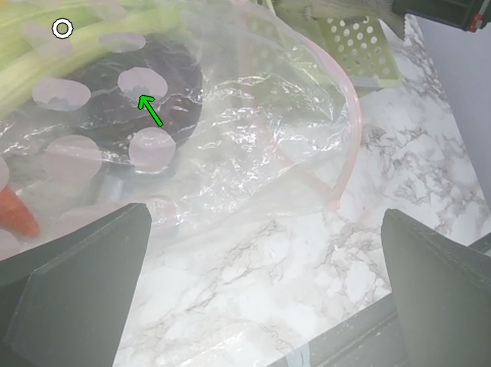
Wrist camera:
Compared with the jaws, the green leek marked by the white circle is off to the left.
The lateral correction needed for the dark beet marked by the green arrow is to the left.
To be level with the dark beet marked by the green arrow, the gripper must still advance 87 mm.
